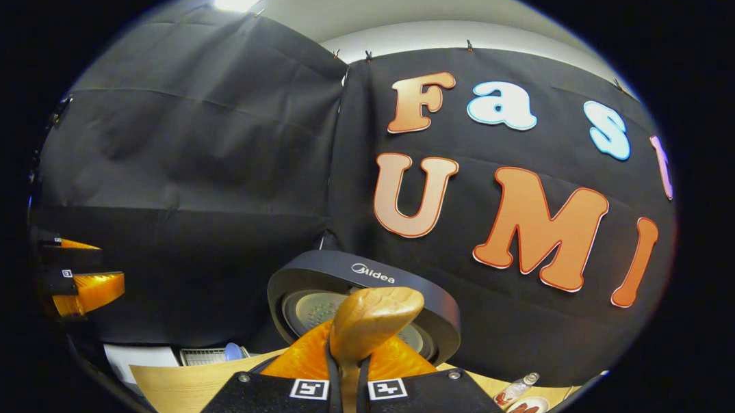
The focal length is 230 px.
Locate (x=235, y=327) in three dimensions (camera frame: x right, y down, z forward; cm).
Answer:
(-69.1, 71.9, 83.5)

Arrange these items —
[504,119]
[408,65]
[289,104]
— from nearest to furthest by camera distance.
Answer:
1. [504,119]
2. [408,65]
3. [289,104]

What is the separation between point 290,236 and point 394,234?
497 millimetres

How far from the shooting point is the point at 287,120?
86.5 cm

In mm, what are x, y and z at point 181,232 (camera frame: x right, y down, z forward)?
(-672, 93, 577)

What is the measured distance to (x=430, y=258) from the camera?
64.9 cm

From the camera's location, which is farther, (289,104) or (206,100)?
(289,104)

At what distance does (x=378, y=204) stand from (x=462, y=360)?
693mm

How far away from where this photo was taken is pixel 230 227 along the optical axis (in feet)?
2.446

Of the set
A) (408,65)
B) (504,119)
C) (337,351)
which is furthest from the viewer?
(408,65)

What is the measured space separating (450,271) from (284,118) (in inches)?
37.17

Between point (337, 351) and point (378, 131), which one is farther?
point (378, 131)

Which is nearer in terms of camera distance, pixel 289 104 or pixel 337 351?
pixel 337 351

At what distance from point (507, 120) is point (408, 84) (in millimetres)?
404

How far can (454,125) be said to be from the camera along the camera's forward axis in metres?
0.623

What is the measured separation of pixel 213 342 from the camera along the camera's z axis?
709 mm

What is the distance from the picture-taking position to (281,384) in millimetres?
52

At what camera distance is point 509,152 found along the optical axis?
20.73 inches

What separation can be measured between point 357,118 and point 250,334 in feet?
4.638

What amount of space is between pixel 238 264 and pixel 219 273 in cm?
10.8

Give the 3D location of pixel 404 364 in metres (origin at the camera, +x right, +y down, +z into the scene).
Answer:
(0.021, 0.087, 0.080)

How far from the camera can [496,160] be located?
0.550 meters

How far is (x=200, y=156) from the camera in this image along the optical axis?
2.062 ft
